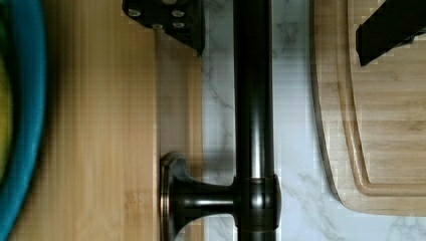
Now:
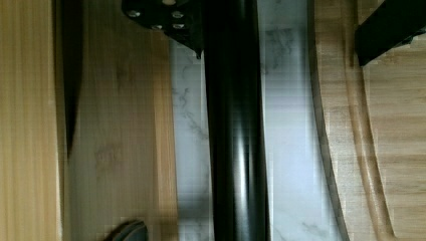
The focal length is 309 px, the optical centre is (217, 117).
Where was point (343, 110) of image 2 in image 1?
[333, 85]
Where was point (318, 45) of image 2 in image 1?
[317, 35]
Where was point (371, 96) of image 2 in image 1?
[355, 75]
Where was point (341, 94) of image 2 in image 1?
[332, 73]
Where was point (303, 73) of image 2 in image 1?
[304, 57]
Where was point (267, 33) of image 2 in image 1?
[277, 26]
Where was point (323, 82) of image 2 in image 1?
[318, 64]
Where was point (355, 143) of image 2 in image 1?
[341, 110]
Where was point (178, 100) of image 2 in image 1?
[204, 76]
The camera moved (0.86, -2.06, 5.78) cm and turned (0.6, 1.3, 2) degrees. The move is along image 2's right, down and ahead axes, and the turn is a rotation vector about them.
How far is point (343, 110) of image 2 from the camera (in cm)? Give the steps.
Match in image 1: (333, 85)
Lens distortion: small
Without the rotation = (333, 85) rotated by (-0.6, -1.3, -2) degrees = (324, 85)
Shift in y = 85 - 110 = -25 px
Pixels from centre = 85 - 117 = -32 px
Depth = (focal length · move down - pixels from centre · move ahead) / shift = (309 · (-2.06) - (-32) · 5.78) / (-25) = (-636.54 - (-184.96)) / (-25) = -451.58 / (-25) = 18.1 cm
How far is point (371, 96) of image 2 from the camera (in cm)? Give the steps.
Match in image 1: (355, 75)
Lens distortion: small
Without the rotation = (355, 75) rotated by (-0.6, -1.3, -2) degrees = (345, 74)
Shift in x = 345 - 371 = -26 px
Pixels from centre = 345 - 217 = 128 px
Depth = (focal length · move right - pixels from centre · move ahead) / shift = (309 · 0.86 - 128 · 5.78) / (-26) = (265.74 - 739.84) / (-26) = -474.1 / (-26) = 18.2 cm
